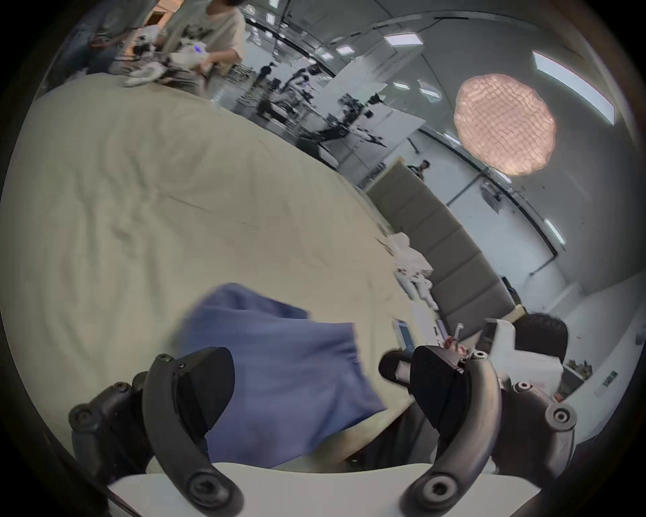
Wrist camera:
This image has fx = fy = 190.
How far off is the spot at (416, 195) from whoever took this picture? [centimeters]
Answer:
About 101.5 cm.
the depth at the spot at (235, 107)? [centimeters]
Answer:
About 249.0 cm.
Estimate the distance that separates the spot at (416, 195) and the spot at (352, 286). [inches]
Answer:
About 34.9 in.
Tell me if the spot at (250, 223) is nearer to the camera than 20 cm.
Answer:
No.
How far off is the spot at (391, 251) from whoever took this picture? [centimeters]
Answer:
About 80.9 cm.
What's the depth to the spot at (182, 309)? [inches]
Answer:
About 6.3 in.
